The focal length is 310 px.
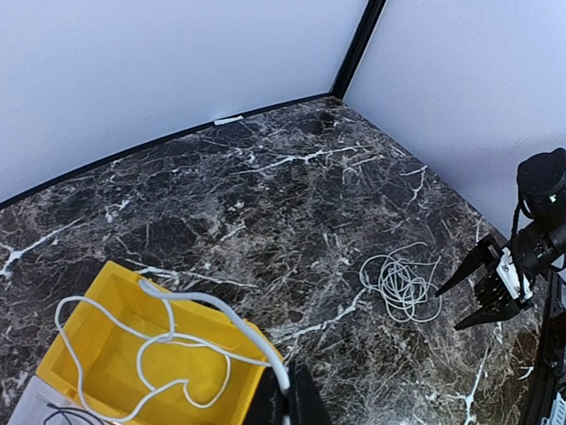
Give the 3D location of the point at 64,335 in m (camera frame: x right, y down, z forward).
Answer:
(-0.168, 0.095, 0.188)

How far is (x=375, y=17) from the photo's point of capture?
2.135 feet

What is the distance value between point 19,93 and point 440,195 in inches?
28.98

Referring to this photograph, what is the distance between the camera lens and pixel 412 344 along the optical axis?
1.172ft

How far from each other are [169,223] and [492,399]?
509 mm

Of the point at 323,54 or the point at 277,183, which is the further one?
the point at 323,54

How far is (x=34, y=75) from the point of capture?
0.882 ft

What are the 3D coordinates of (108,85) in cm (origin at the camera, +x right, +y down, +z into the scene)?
(-24.1, -17.5, 36.4)

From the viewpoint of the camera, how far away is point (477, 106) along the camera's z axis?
590 millimetres

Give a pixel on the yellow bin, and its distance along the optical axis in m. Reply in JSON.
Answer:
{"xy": [108, 371], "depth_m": 0.242}

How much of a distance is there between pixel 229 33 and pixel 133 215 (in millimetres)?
324

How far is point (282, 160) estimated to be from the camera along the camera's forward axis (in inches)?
20.60

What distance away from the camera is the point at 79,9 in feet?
0.844

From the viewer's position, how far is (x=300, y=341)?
12.86 inches

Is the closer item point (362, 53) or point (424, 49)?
point (424, 49)

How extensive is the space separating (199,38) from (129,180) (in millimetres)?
238

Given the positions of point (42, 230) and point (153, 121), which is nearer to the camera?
point (42, 230)

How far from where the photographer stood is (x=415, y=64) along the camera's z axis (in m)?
0.652
